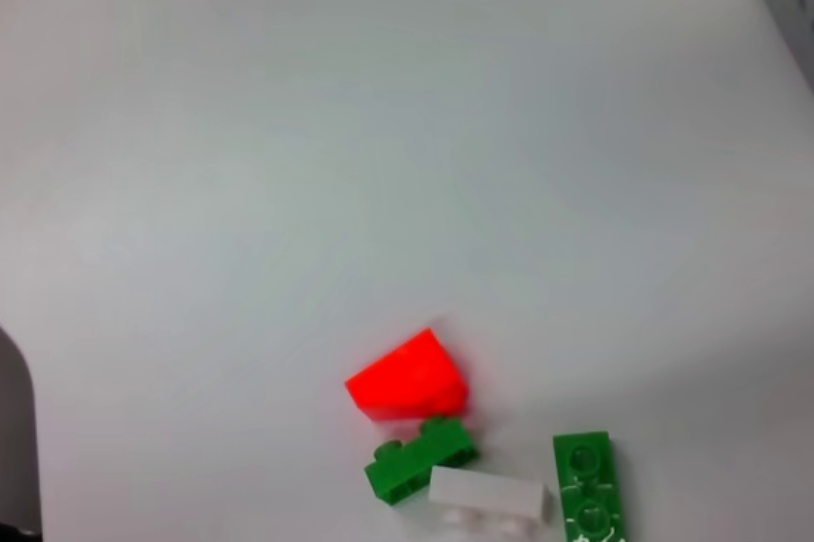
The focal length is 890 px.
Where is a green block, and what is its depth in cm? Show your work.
Position in the image: (586, 510)
Edges: (561, 498), (619, 490)
Size in pixels = √((619 - 561)² + (498 - 490)²) = 59 px
Physical size ≈ 1.5 cm
Depth = focal length · physical size / size in pixels = 890 · 1.5 / 59 = 22.6 cm
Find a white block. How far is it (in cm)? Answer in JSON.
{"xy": [487, 498], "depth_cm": 24.5}
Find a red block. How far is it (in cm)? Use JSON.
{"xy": [406, 377], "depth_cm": 26.7}
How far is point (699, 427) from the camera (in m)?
0.248
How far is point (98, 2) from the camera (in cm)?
40.2
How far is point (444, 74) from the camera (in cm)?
32.7
